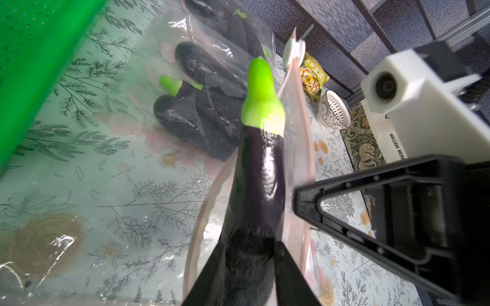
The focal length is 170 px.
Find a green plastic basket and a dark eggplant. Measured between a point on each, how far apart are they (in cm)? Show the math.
Green plastic basket: pixel (43, 27), depth ~ 11.0 cm
Dark eggplant: pixel (198, 64), depth ~ 25.0 cm
Gap in the image plane ~ 7.4 cm
Depth gap = 25.0 - 11.0 = 14.0 cm
Distance = sqrt(gap in the image plane**2 + depth gap**2) = sqrt(7.4**2 + 14.0**2) = 15.8 cm
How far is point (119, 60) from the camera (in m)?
0.232
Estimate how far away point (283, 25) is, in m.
0.490
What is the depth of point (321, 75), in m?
0.505
